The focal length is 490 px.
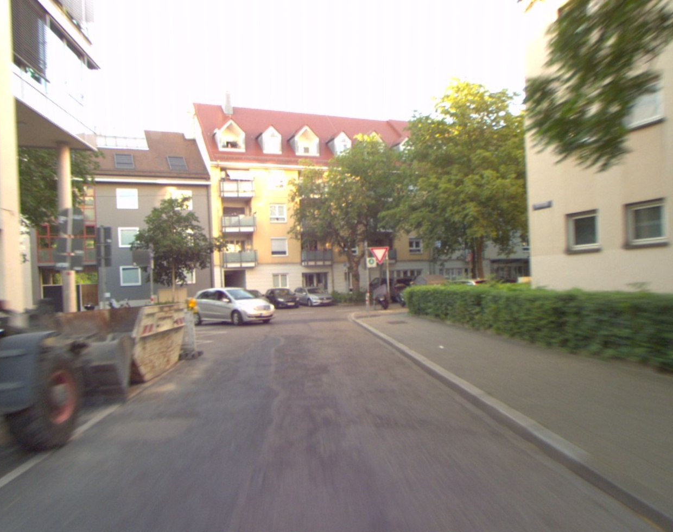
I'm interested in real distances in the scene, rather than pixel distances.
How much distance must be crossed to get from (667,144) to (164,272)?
2762 centimetres

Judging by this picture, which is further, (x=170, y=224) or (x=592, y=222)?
(x=170, y=224)

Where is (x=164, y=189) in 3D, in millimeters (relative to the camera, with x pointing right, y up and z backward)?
(-13499, 5911, -37450)

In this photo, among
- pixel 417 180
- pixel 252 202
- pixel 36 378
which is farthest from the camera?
pixel 252 202

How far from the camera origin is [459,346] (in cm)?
1212

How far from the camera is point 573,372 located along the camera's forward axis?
8409mm

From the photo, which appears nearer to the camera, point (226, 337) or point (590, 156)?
point (590, 156)

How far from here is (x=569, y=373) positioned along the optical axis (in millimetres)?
8290

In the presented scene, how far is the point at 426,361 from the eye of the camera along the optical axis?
33.7 feet

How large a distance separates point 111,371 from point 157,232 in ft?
88.1

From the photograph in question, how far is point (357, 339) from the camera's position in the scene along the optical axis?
15.1 meters

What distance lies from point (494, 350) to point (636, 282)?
4.13 metres

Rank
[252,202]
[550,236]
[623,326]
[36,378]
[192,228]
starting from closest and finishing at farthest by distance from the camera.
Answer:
[36,378], [623,326], [550,236], [192,228], [252,202]

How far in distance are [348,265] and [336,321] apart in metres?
22.0

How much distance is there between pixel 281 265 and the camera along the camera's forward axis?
136ft

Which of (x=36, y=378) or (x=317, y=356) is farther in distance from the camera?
(x=317, y=356)

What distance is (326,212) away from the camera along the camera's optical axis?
34.6m

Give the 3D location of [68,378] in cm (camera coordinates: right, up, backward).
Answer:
(-290, -121, -502)

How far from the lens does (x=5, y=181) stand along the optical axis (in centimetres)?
1140

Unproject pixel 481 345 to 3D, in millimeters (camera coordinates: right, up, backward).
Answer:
(3364, -1909, -12039)

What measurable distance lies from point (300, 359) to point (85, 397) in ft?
18.6

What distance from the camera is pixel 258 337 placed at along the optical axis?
51.0 ft

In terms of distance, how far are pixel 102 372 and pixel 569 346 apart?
7.92 metres
